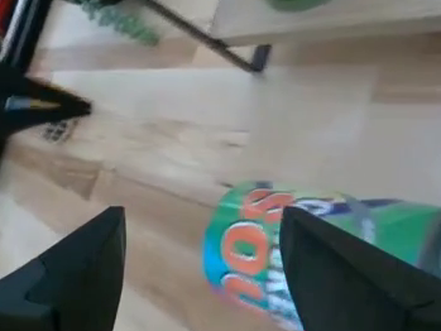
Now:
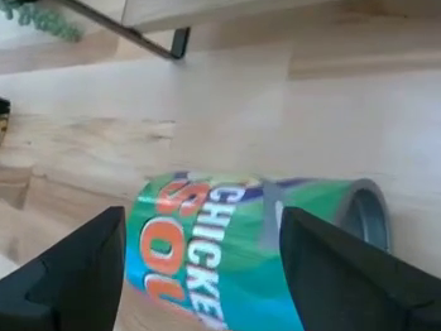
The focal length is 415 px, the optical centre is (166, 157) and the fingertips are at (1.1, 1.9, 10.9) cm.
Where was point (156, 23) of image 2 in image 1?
[245, 38]
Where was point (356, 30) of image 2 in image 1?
out of view
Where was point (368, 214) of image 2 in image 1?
out of view
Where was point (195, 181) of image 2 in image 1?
[278, 192]
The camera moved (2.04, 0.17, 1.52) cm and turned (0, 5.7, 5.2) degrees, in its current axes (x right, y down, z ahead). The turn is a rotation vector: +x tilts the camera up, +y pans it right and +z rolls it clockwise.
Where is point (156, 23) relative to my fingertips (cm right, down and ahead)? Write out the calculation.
Match in image 1: (245, 38)
Lens distortion: small
Without the rotation = (245, 38) rotated by (0, -5.7, -5.2) degrees = (192, 35)
Shift in x = 192 - 156 = 36 px
Pixels from centre = 192 - 166 = 26 px
Depth = (focal length × move right - pixels from centre × move ahead) / shift = (415 × 2.04 - 26 × 1.52) / 36 = (846.6 - 39.52) / 36 = 807.08 / 36 = 22.4 cm
Right of the camera = (x - centre x) × depth / focal length = (156 - 166) × 22.4 / 415 = -0.5 cm
Down from the camera = (y - centre y) × depth / focal length = (23 - 157) × 22.4 / 415 = -7.2 cm
From the fingertips = (right, down, depth) - fingertips = (-0.5, -7.2, 22.4) - (1.1, 1.9, 10.9) = (-1.6, -9.1, 11.5) cm
Between the fingers? no
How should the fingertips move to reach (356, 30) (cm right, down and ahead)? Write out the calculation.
Match in image 1: out of view, so can't triangulate
Depth ≈ 18.5 cm
Right of the camera = (x - centre x) × depth / focal length = (356 - 166) × 18.5 / 415 = 8.5 cm
Down from the camera = (y - centre y) × depth / focal length = (30 - 157) × 18.5 / 415 = -5.7 cm
From the fingertips = (right, down, depth) - fingertips = (8.5, -5.7, 18.5) - (1.1, 1.9, 10.9) = (7.4, -7.6, 7.6) cm
Between the fingers? no
